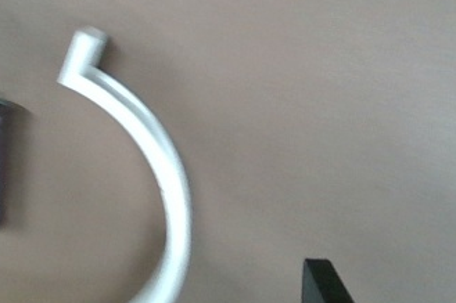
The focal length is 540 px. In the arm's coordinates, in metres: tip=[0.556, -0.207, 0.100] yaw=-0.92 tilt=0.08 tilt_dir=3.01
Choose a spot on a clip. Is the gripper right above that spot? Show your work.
Clip: at (176, 205)
Spot straight below the gripper: (164, 194)
Gap right in the image ≈ 0.005 m
Gap up in the image ≈ -0.005 m
Image right, in the arm's axes = (cos(yaw), sin(yaw)) = (cos(-0.92), sin(-0.92)) = (0.606, -0.796)
Image up, in the arm's axes = (-sin(yaw), cos(yaw)) = (0.796, 0.606)
Move = gap right × image right + gap up × image up = 0.005 × (0.606, -0.796) + (-0.005) × (0.796, 0.606) = (-0.001, -0.007) m
Target = tip + move = (0.556, -0.207) + (-0.001, -0.007) = (0.555, -0.214) m
Length of the move = √((-0.001)² + (-0.007)²) = 0.007 m
Lined up (within 0.02 m)? 0.007 < 0.02, so yes
